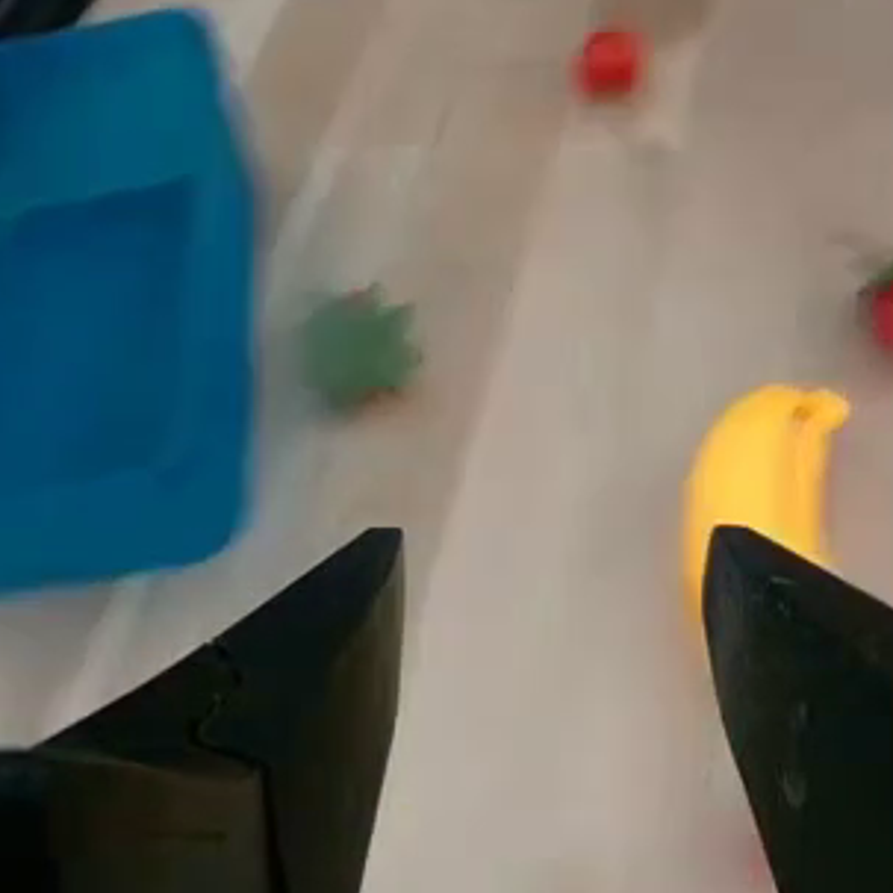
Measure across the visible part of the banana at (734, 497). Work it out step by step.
True span ~ 3.3 cm
Opposite edges: (686, 492), (821, 508)
Span in pixels = sqrt((821 - 686)**2 + (508 - 492)**2) = 136 px
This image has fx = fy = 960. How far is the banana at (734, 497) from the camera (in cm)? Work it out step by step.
Depth = focal length * true span / span in pixels = 960 * 3.3 / 136 = 23.3 cm
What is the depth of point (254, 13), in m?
0.429
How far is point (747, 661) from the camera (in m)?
0.092
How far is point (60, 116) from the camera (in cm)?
35.7
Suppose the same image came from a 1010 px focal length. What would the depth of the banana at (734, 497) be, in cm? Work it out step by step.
Depth = focal length * true span / span in pixels = 1010 * 3.3 / 136 = 24.5 cm
